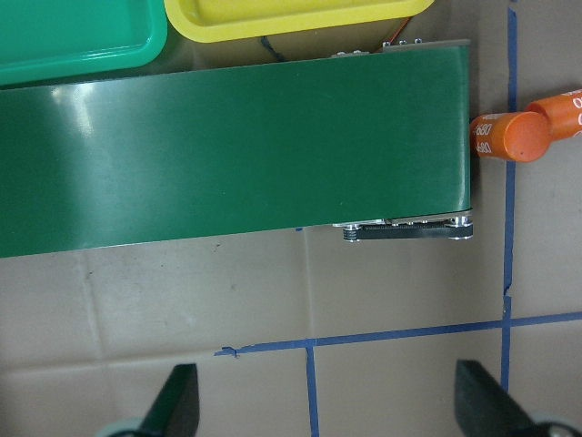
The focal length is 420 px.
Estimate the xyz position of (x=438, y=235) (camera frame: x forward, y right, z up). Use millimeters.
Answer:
(409, 139, -19)

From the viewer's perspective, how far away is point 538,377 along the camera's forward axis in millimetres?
523

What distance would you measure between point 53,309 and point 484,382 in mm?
486

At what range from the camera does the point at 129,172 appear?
0.38 m

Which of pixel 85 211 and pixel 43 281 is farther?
pixel 43 281

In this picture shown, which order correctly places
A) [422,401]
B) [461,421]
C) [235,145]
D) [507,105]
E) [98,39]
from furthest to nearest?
[422,401]
[507,105]
[98,39]
[235,145]
[461,421]

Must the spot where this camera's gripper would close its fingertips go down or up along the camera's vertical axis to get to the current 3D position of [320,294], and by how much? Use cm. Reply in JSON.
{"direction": "down", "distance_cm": 3.1}

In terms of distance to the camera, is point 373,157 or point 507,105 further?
point 507,105

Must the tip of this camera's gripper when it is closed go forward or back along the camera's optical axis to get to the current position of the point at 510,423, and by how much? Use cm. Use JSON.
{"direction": "back", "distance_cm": 5.0}

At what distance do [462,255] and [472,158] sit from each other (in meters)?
0.11

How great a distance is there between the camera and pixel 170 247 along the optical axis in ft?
1.53

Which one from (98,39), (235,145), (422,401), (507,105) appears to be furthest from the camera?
(422,401)

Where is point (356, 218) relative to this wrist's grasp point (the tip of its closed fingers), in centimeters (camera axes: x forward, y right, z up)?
(23.5, 4.6, 5.8)

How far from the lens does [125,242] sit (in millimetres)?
390

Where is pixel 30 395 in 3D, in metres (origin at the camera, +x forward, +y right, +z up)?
(0.498, -0.317, -0.215)

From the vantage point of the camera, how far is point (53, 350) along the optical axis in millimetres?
486

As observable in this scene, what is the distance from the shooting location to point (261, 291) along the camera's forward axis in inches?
19.00

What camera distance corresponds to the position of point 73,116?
36.6 centimetres

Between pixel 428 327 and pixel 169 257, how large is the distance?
31.3 centimetres

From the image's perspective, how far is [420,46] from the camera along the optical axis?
36.7 centimetres

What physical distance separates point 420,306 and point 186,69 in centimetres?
36.9

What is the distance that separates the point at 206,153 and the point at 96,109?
3.98 inches

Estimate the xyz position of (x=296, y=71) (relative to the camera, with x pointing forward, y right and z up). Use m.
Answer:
(0.366, 0.000, 0.126)

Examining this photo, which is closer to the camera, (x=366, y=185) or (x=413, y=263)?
(x=366, y=185)

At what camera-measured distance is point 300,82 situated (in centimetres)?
36.8

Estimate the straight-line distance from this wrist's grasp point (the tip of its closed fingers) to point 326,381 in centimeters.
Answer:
37.8

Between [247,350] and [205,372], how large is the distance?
0.188 feet
